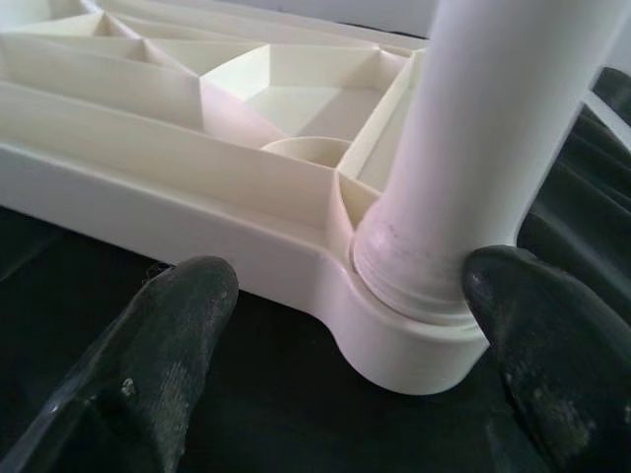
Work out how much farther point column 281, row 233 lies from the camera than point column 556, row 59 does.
roughly 58 millimeters
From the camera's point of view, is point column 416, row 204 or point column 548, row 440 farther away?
point column 416, row 204
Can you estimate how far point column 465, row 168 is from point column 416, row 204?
roughly 15 millimeters
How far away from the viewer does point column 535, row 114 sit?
roughly 81 millimeters
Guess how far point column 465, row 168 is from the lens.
roughly 88 millimeters
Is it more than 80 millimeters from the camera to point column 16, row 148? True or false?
true
